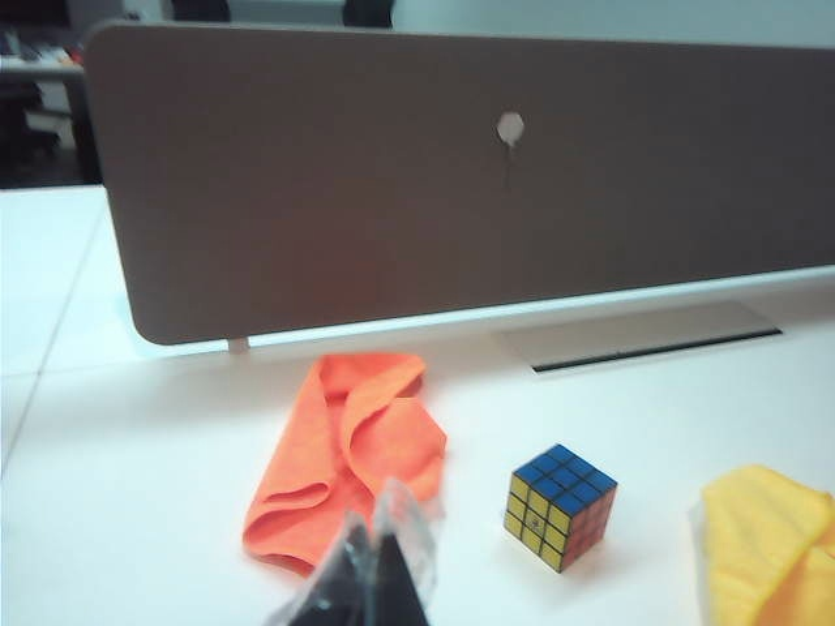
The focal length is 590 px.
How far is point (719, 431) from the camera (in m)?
0.60
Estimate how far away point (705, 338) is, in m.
0.77
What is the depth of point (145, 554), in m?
0.44
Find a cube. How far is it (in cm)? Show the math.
Pixel: (561, 498)
Edges: (517, 469), (599, 538)
Apparent span = √((599 - 517)² + (538 - 469)²) = 107 px
Real span ≈ 8.6 cm
Depth = focal length · real span / apparent span = 590 · 8.6 / 107 = 47.4 cm
